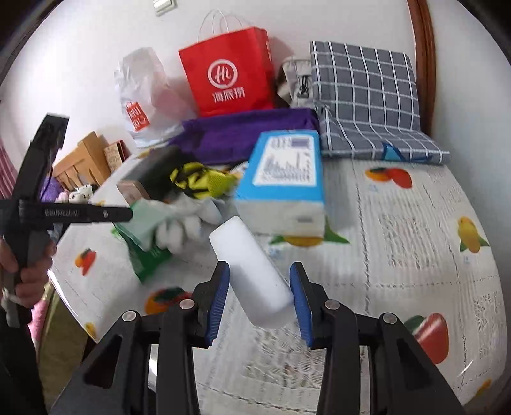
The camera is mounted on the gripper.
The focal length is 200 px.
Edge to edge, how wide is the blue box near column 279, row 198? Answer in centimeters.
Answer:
9
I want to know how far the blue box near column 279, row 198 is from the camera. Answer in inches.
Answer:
7
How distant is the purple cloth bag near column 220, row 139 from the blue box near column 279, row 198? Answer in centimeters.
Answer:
34
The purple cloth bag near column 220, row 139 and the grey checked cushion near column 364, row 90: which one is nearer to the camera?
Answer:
grey checked cushion
